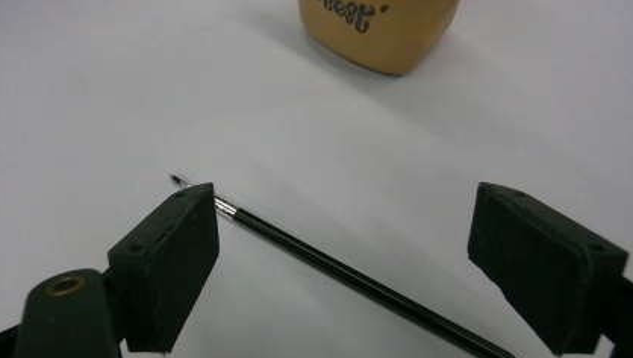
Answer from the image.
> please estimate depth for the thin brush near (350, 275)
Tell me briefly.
Depth: 12.6 centimetres.
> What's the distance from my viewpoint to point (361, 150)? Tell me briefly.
Somewhere near 15.4 centimetres.
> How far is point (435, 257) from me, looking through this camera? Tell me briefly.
Maybe 13.0 centimetres.
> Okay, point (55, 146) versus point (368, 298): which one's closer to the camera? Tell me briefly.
Point (368, 298) is closer to the camera.
